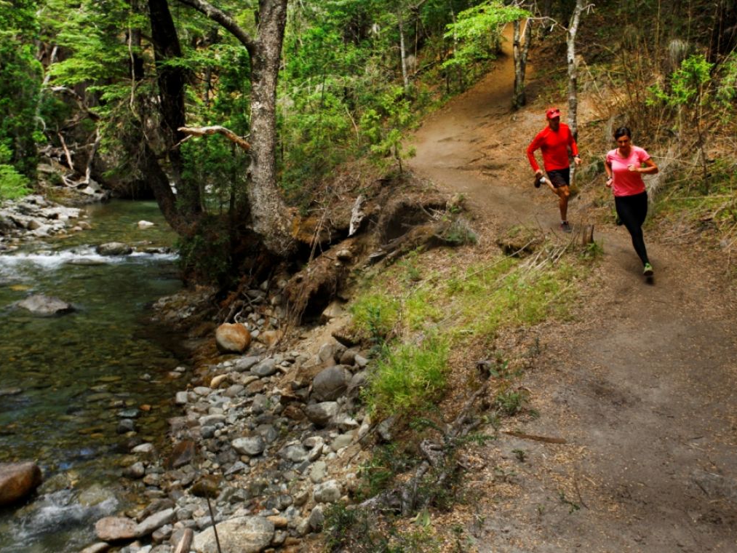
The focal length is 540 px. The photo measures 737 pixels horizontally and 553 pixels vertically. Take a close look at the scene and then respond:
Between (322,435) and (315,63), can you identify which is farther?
(315,63)

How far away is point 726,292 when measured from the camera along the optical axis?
22.3 ft

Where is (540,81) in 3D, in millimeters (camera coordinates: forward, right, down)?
(17387, 5546, -6261)

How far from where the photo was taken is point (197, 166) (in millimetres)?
12138

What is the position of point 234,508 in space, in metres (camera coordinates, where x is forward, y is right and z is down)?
(5.81, -1.44, 2.50)

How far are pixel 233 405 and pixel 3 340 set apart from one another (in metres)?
5.41

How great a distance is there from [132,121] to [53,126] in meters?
18.4

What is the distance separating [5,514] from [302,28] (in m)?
15.4

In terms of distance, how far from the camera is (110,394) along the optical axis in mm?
8356

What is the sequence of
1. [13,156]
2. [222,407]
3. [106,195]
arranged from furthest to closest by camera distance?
[106,195], [13,156], [222,407]

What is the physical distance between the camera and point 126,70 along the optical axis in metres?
12.9

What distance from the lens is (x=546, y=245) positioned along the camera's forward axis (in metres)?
8.01

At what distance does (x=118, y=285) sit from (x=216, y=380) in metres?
6.75

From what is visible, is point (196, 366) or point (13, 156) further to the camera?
point (13, 156)

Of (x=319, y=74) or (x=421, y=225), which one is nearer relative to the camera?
(x=421, y=225)

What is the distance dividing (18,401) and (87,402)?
3.26 feet

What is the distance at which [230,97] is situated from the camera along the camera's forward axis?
12.7m

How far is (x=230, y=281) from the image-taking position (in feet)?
39.4

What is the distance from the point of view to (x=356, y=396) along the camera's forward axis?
7.00 m

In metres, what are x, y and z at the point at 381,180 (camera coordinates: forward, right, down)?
(10.91, 0.26, -1.95)

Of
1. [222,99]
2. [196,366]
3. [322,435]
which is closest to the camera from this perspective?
[322,435]

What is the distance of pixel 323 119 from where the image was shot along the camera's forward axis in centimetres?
1230

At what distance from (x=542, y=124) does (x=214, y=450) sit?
40.0ft
